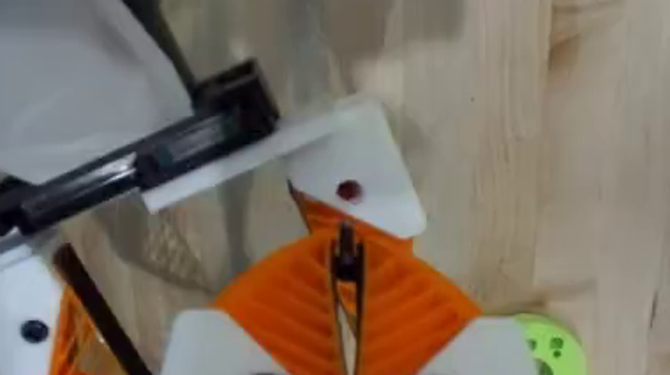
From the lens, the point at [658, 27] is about 16.0 in away.
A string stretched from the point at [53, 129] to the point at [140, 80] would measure 1.1 in.
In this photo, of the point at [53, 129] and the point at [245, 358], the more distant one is the point at [53, 129].
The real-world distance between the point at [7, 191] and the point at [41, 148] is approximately 1.5 in.
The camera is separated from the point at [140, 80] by 7.2 in.
